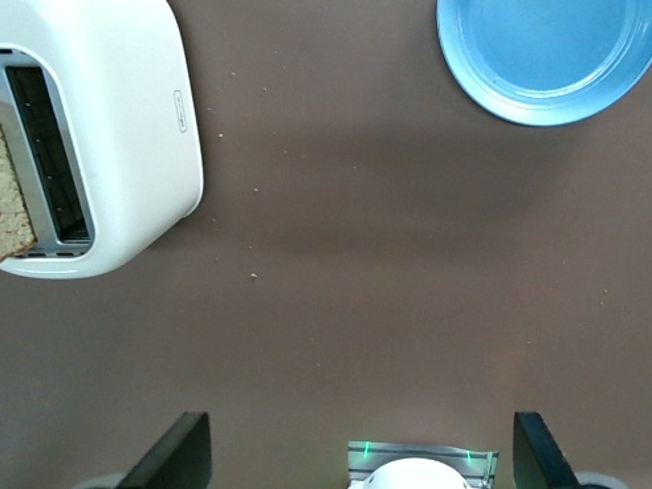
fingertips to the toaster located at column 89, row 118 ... left by 20 cm, up by 12 cm and forward by 19 cm
